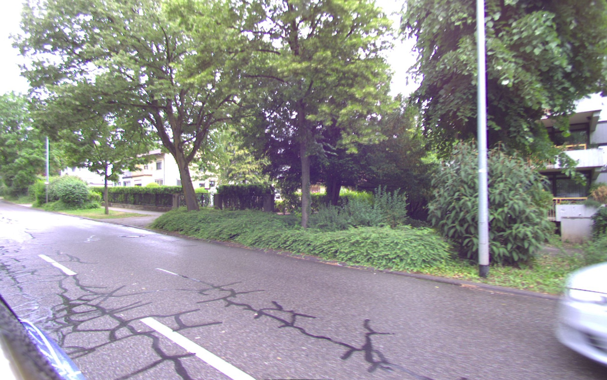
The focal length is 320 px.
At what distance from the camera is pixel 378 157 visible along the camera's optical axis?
13.1m

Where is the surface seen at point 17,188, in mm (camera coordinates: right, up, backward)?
(-35654, -9, -39932)

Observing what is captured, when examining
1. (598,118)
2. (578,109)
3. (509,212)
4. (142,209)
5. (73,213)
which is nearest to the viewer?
(509,212)

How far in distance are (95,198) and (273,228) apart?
24036 millimetres

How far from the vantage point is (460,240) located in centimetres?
727

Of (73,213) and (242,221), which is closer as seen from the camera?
(242,221)

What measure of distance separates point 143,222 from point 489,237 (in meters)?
16.3

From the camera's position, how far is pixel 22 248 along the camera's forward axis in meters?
8.48

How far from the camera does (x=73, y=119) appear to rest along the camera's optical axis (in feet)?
40.5

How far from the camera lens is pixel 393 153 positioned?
1334 centimetres

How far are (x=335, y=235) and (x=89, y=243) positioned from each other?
24.1 feet

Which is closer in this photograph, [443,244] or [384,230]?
[443,244]

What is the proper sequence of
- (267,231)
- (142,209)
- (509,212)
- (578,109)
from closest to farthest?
1. (509,212)
2. (267,231)
3. (578,109)
4. (142,209)

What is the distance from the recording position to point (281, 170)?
55.4ft

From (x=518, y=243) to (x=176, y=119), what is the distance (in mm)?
12751

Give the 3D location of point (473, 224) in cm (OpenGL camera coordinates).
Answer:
(372, -74, -673)

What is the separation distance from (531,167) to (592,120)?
15.8 metres

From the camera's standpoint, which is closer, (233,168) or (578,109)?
(578,109)

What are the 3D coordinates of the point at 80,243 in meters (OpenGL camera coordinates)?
(-6.56, -1.59, -9.49)

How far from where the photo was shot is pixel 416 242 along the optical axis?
696cm

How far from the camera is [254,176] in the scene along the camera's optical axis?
81.7 ft

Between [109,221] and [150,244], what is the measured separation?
381 inches

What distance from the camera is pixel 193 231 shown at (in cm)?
1191
